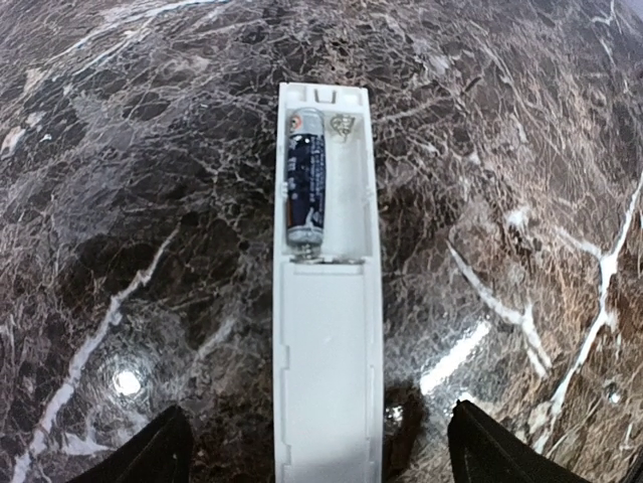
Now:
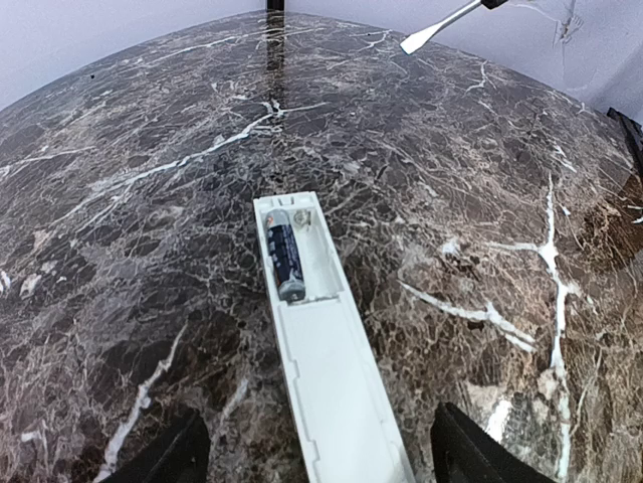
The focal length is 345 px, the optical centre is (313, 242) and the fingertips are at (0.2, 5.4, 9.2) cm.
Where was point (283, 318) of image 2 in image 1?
[285, 282]
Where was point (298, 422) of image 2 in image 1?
[274, 416]
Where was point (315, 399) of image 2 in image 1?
[300, 397]
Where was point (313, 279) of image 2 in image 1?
[338, 217]
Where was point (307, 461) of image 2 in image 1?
[277, 460]
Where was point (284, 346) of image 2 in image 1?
[279, 322]
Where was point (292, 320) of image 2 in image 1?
[296, 287]
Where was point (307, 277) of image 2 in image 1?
[330, 214]
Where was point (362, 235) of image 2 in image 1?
[425, 164]
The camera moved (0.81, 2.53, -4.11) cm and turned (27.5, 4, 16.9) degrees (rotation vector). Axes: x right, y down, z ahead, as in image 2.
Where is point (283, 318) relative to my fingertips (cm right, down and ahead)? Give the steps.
Match in image 1: (285, 282)
Lens distortion: small
Corrected for the turn = (285, 282) rotated by (-27.5, -4, -16.9) degrees = (296, 487)
Disparity in y = 487 − 318 = 169 px
Pixels from centre = 487 − 242 = 245 px
Depth = (focal length × move down − pixels from centre × move ahead) / disparity = (345 × 2.53 − 245 × (-4.11)) / 169 = (872.85 − (-1006.95)) / 169 = 1879.8 / 169 = 11.1 cm
Right of the camera = (x − centre x) × depth / focal length = (283 − 313) × 11.1 / 345 = -1.0 cm
Down from the camera = (y − centre y) × depth / focal length = (318 − 242) × 11.1 / 345 = 2.4 cm
From the fingertips = (right, down, depth) − fingertips = (-1.0, 2.4, 11.1) − (0.2, 5.4, 9.2) = (-1.2, -3.0, 1.9) cm
Would closing now pinch that exact spot? no
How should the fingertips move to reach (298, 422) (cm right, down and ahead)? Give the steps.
Match in image 1: (274, 416)
Lens distortion: large, but it has little effect on this depth
Corrected for the turn = (274, 416) rotated by (-27.5, -4, -16.9) degrees = (336, 734)
Disparity in y = 734 − 422 = 312 px
Pixels from centre = 734 − 242 = 492 px
Depth = (focal length × move down − pixels from centre × move ahead) / disparity = (345 × 2.53 − 492 × (-4.11)) / 312 = (872.85 − (-2022.12)) / 312 = 2894.97 / 312 = 9.3 cm
Right of the camera ≈ -0.4 cm
Down from the camera ≈ 5.3 cm
From the fingertips = (right, down, depth) − fingertips = (-0.4, 5.3, 9.3) − (0.2, 5.4, 9.2) = (-0.6, -0.1, 0.1) cm
Would closing now pinch that exact spot? yes
